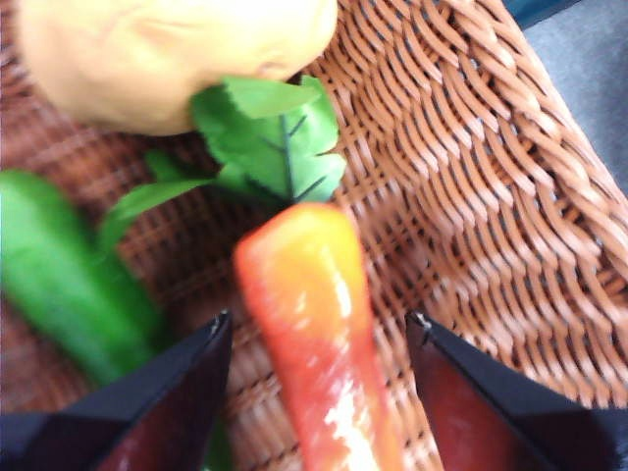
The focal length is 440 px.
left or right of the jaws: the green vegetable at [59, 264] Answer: left
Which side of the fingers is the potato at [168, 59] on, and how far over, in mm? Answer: 41 mm left
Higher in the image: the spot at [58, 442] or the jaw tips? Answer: the jaw tips
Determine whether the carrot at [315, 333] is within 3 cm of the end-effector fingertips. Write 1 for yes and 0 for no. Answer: 1
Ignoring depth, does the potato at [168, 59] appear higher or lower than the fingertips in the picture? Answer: higher
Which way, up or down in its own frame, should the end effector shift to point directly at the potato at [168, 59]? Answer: up
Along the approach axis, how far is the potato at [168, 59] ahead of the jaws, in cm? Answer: approximately 1.4 cm
